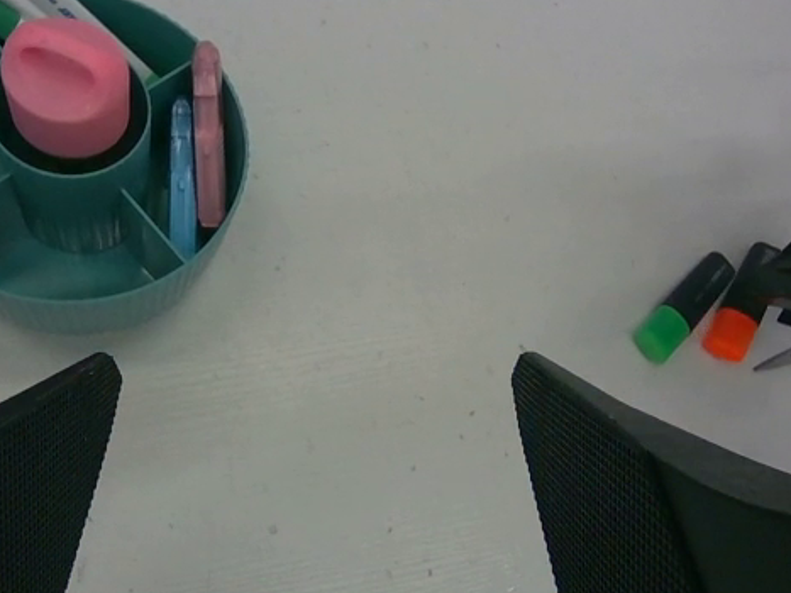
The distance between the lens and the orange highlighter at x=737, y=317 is 44.8 cm.
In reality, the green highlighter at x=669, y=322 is 2.7 cm wide.
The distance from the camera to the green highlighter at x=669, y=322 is 43.6 cm.
